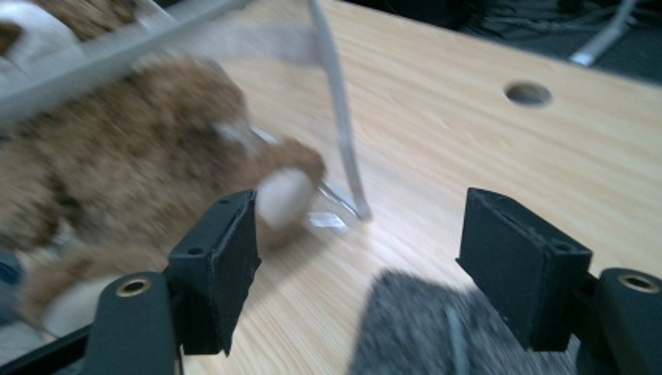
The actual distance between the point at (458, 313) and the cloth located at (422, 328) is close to one inch.
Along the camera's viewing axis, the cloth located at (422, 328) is nine inches out.
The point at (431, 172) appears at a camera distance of thirteen inches.
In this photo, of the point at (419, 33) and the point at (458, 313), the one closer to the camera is the point at (458, 313).
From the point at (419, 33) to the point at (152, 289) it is twenty-two inches.
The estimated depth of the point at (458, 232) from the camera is eleven inches.
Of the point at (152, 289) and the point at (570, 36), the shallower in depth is the point at (152, 289).
